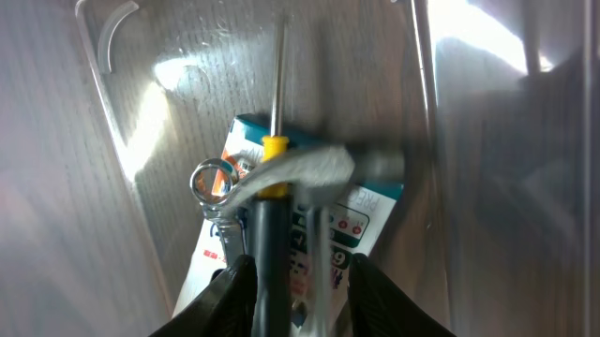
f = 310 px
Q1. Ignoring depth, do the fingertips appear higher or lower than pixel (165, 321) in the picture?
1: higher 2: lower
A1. 1

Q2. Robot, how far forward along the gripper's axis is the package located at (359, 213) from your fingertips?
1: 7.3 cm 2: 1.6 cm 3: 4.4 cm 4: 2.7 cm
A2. 4

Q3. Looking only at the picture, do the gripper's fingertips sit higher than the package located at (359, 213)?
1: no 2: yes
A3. 1

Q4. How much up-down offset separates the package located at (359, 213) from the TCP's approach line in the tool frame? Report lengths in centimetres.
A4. 0.7 cm up

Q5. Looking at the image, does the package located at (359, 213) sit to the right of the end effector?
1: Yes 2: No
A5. 1

